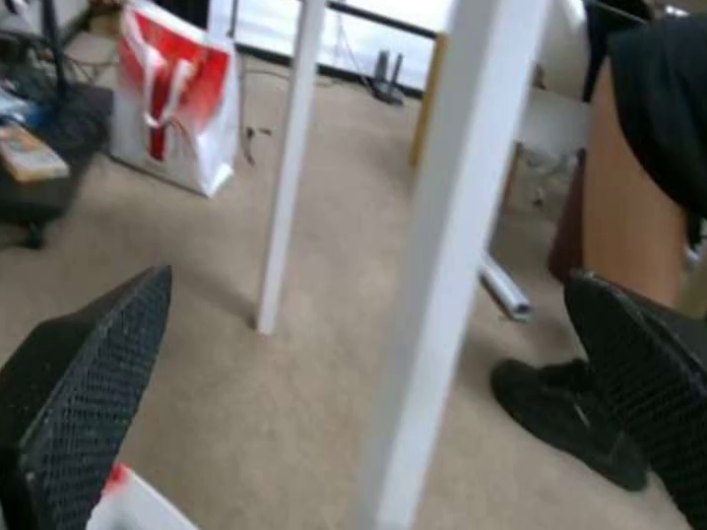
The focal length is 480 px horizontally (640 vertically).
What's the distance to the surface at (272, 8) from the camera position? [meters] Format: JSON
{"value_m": 2.77}
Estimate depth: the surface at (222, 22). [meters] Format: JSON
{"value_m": 2.68}
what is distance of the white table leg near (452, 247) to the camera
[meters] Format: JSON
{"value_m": 0.23}
